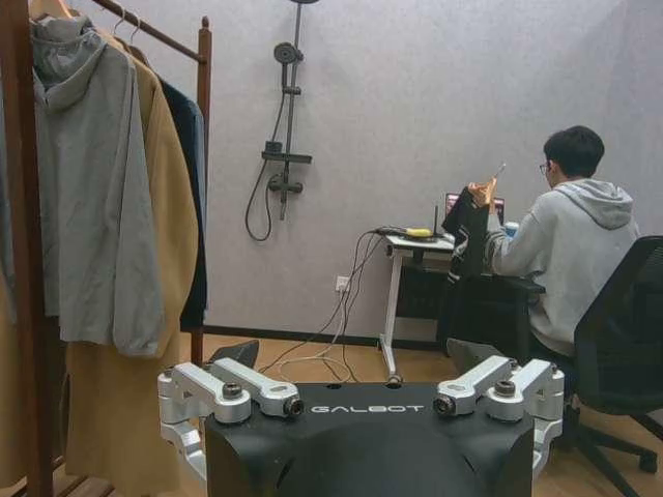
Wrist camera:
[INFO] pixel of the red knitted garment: not found
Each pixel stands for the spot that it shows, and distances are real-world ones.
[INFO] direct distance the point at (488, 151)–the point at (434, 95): 1.4 ft
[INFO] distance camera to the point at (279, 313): 8.0 ft
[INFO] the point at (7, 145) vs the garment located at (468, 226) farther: the garment located at (468, 226)
